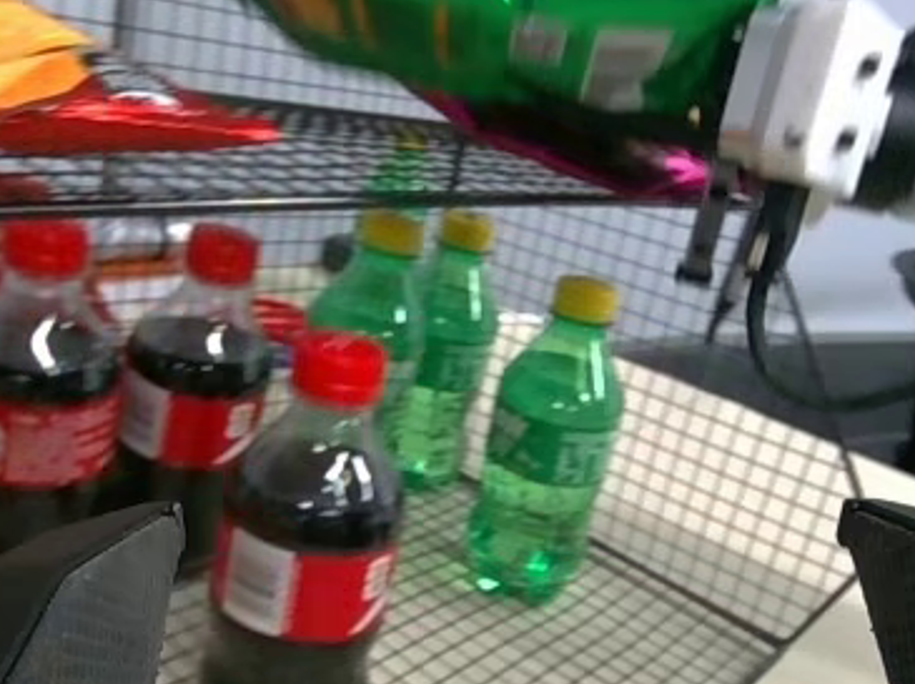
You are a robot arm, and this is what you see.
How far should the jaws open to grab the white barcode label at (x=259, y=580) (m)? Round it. 0.02
